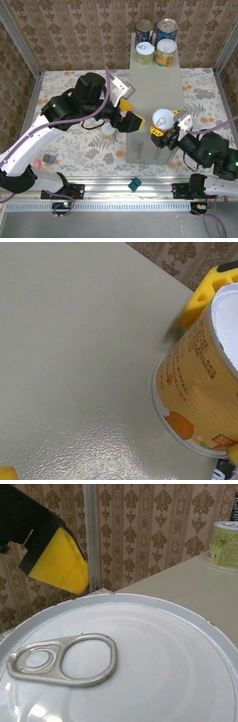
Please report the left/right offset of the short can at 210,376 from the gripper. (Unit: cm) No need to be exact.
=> Around 2cm right.
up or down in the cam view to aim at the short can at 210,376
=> Up.
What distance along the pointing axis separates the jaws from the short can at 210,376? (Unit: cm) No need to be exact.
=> Close to 4cm.
